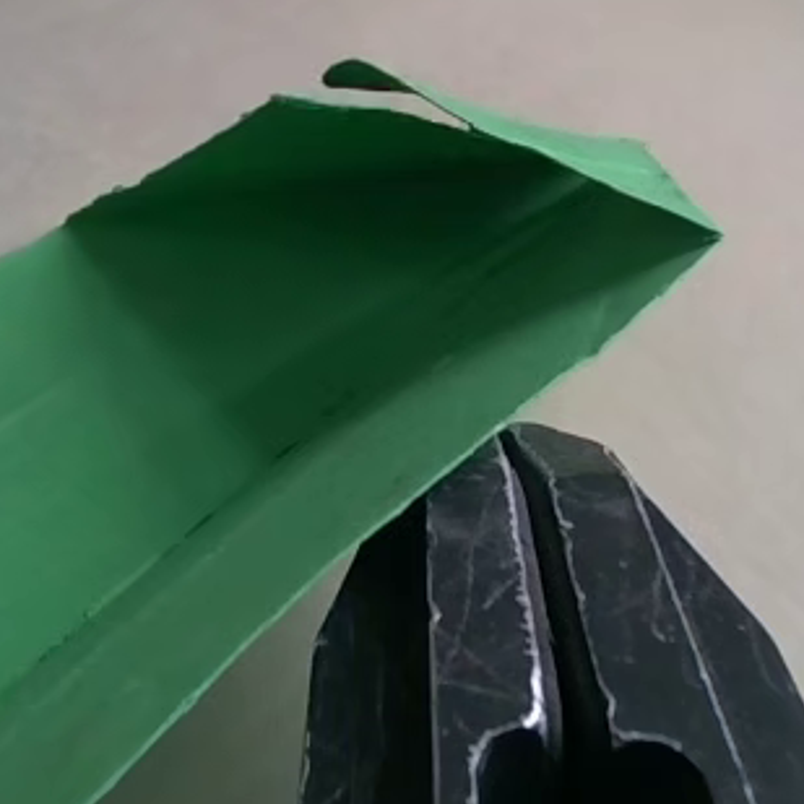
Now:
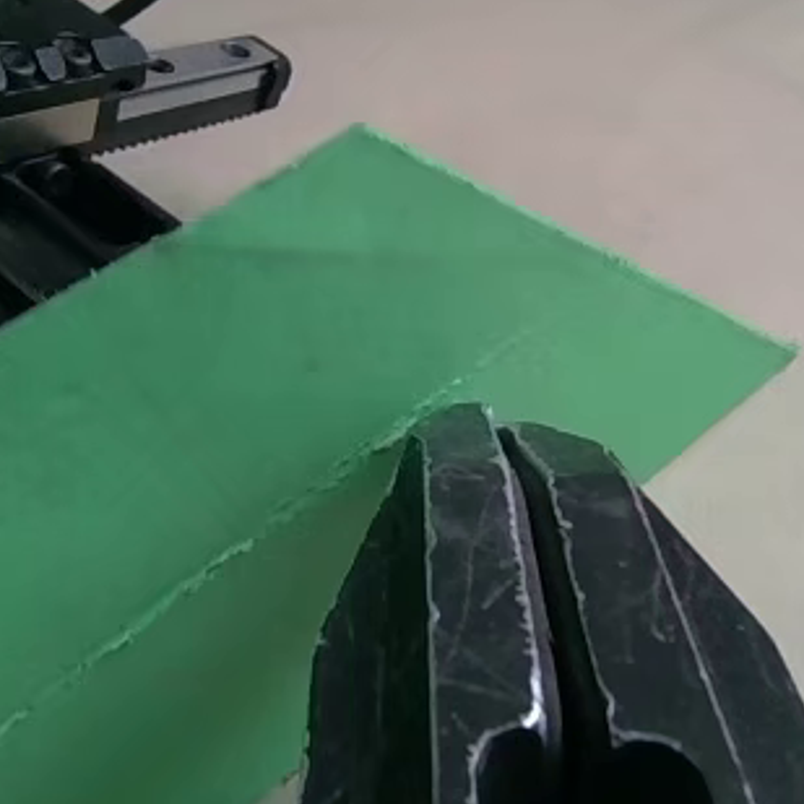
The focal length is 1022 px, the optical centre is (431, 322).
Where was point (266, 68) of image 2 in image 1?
moved
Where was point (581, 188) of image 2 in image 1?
[448, 36]
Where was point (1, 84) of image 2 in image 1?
moved
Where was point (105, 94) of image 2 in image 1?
moved
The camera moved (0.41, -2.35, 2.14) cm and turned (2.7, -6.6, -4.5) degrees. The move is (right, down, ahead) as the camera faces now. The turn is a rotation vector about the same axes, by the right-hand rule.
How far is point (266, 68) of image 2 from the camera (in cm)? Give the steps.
Match in image 1: it moved, so can't triangulate
Depth: about 17.7 cm
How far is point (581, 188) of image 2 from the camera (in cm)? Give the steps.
Match in image 1: (448, 36)
Lens distortion: small
Without the rotation = (448, 36) rotated by (-2.7, 6.6, 4.5) degrees = (586, 92)
Shift in y = 92 - 188 = -96 px
Pixels from centre = 92 - 322 = -230 px
Depth = (focal length * move down - pixels from centre * move ahead) / shift = (1022 * (-2.35) - (-230) * 2.14) / (-96) = (-2401.7 - (-492.2)) / (-96) = -1909.5 / (-96) = 19.9 cm
